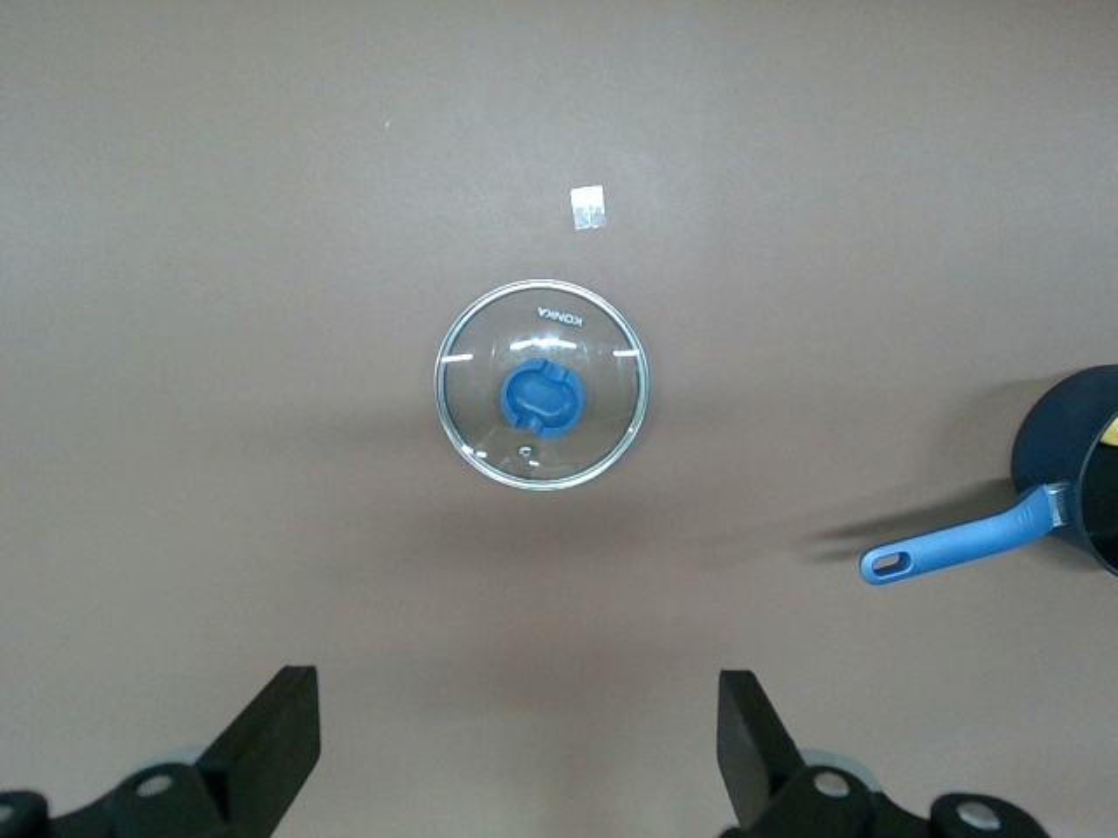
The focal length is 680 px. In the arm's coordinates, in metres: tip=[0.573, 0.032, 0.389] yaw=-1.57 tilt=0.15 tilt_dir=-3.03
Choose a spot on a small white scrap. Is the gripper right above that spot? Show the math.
Small white scrap: pixel (587, 199)
Going straight down, the gripper lands at: (541, 401)
Gap right in the picture ≈ 0.039 m
Gap up in the picture ≈ 0.147 m
Picture right, in the arm's axes = (cos(yaw), sin(yaw)) = (cos(-1.57), sin(-1.57)) = (0.001, -1.000)
Picture up, in the arm's axes = (-sin(yaw), cos(yaw)) = (1.000, 0.001)
Move = gap right × picture right + gap up × picture up = 0.039 × (0.001, -1.000) + 0.147 × (1.000, 0.001) = (0.147, -0.039) m
Target = tip + move = (0.573, 0.032) + (0.147, -0.039) = (0.720, -0.007) m
Distance to move = √(0.147² + (-0.039)²) = 0.152 m
Lined up (within 0.02 m)? 0.152 ≥ 0.02, so no
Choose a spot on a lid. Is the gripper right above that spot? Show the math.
Lid: pixel (542, 370)
Going straight down, the gripper lands at: (541, 401)
Gap right in the picture ≈ 0.001 m
Gap up in the picture ≈ 0.022 m
Picture right, in the arm's axes = (cos(yaw), sin(yaw)) = (cos(-1.57), sin(-1.57)) = (0.001, -1.000)
Picture up, in the arm's axes = (-sin(yaw), cos(yaw)) = (1.000, 0.001)
Move = gap right × picture right + gap up × picture up = 0.001 × (0.001, -1.000) + 0.022 × (1.000, 0.001) = (0.022, -0.001) m
Target = tip + move = (0.573, 0.032) + (0.022, -0.001) = (0.595, 0.031) m
Distance to move = √(0.022² + (-0.001)²) = 0.022 m
Lined up (within 0.02 m)? 0.022 ≥ 0.02, so no
